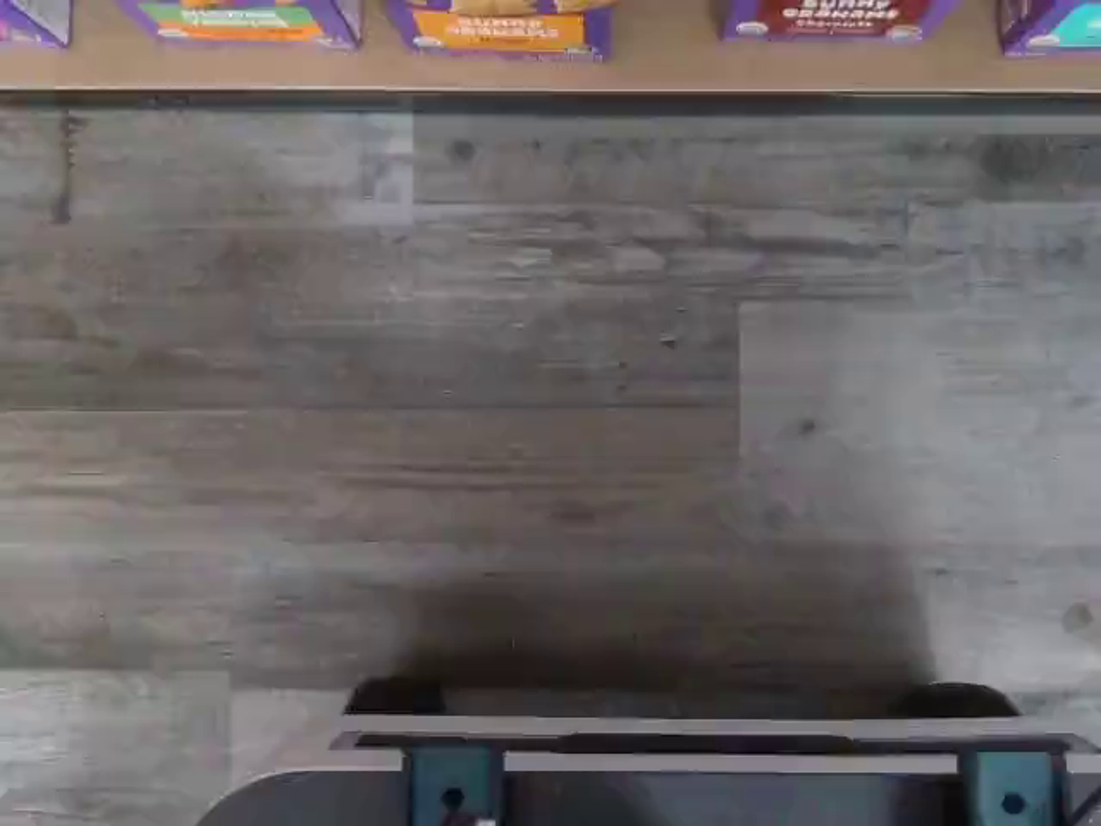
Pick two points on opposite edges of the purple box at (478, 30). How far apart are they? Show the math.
Real size ≈ 13.6 cm
Endpoints: (399, 30), (609, 30)
Size in the image = 609 − 399 = 210 px
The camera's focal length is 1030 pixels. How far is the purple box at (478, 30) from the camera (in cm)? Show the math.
Depth = focal length × real size / size in the image = 1030 × 13.6 / 210 = 66.7 cm
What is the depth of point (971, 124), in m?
0.777
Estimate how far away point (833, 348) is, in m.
0.781
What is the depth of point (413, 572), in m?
0.789
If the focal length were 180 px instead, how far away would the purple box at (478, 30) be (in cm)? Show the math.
Depth = focal length × real size / size in the image = 180 × 13.6 / 210 = 11.7 cm
